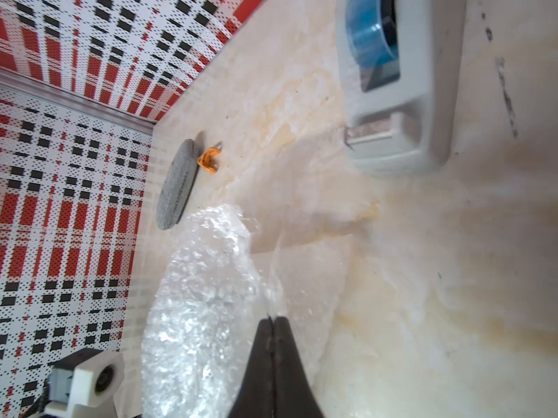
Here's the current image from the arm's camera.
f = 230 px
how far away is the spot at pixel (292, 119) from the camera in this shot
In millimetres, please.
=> 243 millimetres.
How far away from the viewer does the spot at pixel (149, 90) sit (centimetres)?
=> 58.5 centimetres.
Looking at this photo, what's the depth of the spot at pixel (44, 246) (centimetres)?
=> 57.8 centimetres.
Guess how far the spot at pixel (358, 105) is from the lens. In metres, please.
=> 0.146 metres.
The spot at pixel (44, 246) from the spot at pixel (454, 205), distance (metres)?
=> 0.835 metres.
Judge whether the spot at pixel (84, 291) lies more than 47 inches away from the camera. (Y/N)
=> N.
